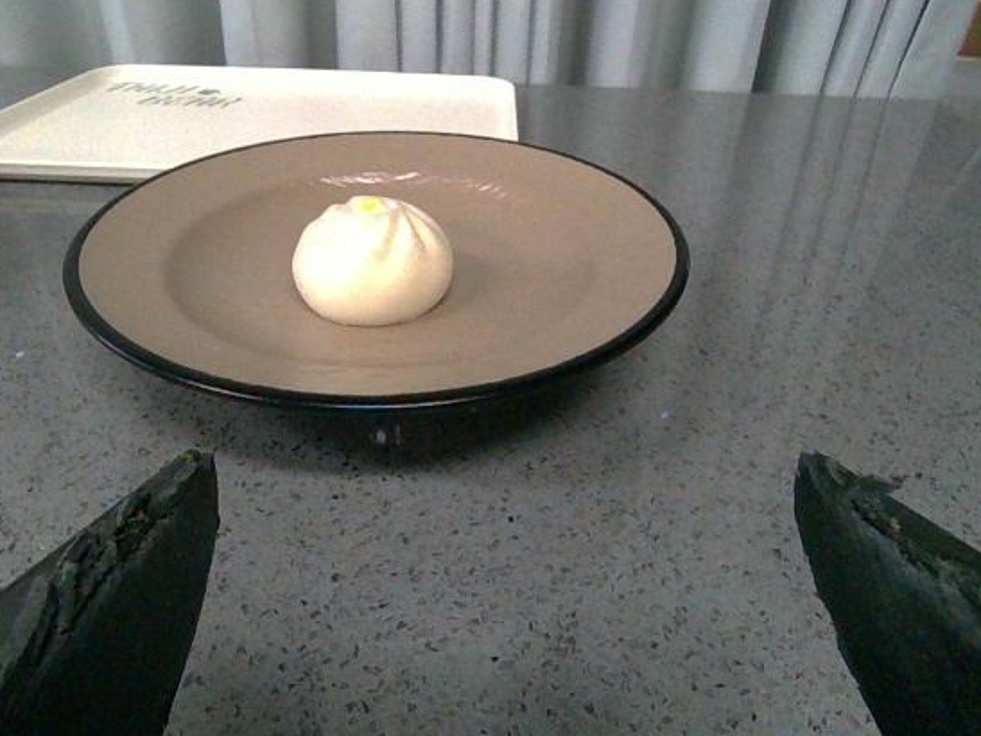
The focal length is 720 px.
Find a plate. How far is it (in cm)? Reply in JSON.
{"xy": [569, 259], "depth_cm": 28.8}
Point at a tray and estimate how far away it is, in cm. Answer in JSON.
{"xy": [119, 124], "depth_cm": 53.9}
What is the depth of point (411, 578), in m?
0.191
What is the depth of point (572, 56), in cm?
69.2
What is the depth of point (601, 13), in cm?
66.9
